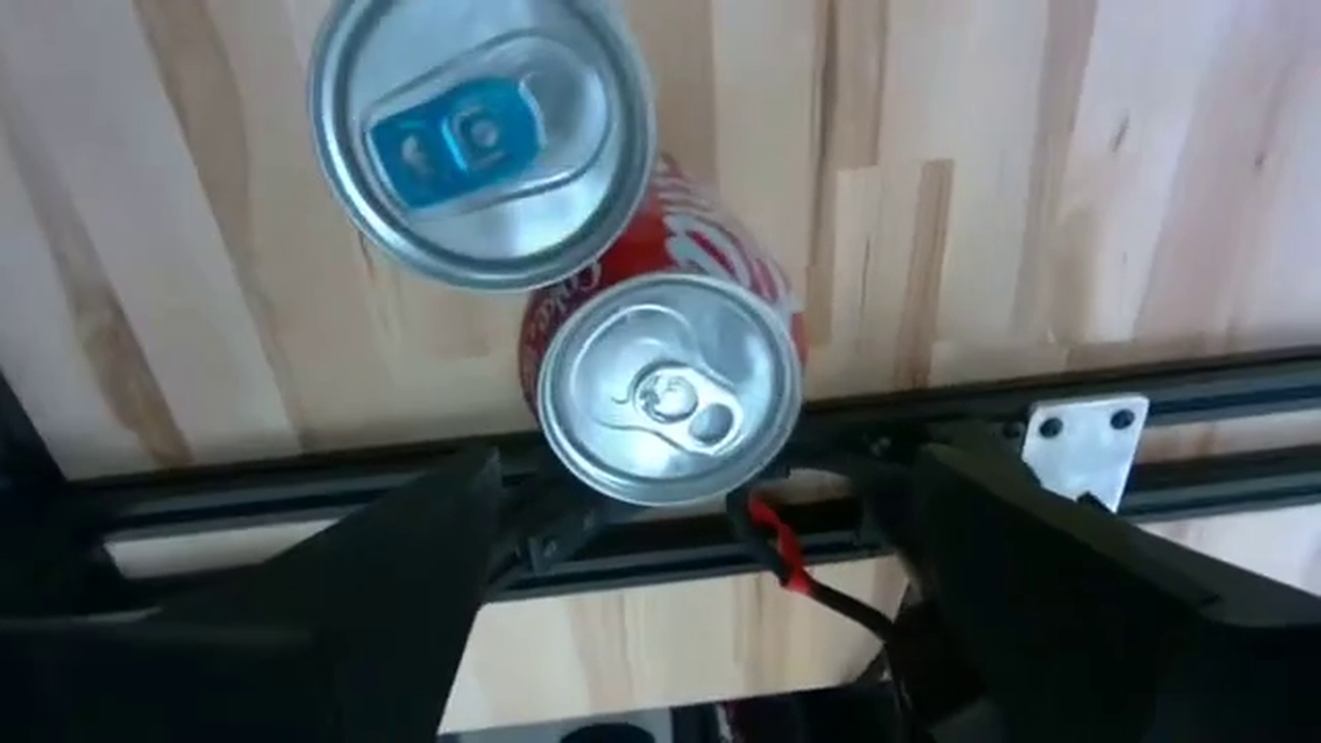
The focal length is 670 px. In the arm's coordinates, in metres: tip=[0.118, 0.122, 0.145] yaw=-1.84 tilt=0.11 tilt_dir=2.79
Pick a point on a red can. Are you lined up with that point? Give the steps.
Red can: pixel (665, 382)
Where the gripper would land: (708, 390)
Offset right in the picture: about -0.009 m
Offset up in the picture: about 0.002 m
Picture right, in the arm's axes = (cos(yaw), sin(yaw)) = (cos(-1.84), sin(-1.84)) = (-0.266, -0.964)
Picture up, in the arm's axes = (-sin(yaw), cos(yaw)) = (0.964, -0.266)
Move = offset right * picture right + offset up * picture up = -0.009 * (-0.266, -0.964) + 0.002 * (0.964, -0.266) = (0.004, 0.008) m
Target = tip + move = (0.118, 0.122) + (0.004, 0.008) = (0.122, 0.130) m
Length of the move = sqrt(0.004^2 + 0.008^2) = 0.009 m
Lined up (within 0.02 m)? 0.009 < 0.02, so yes
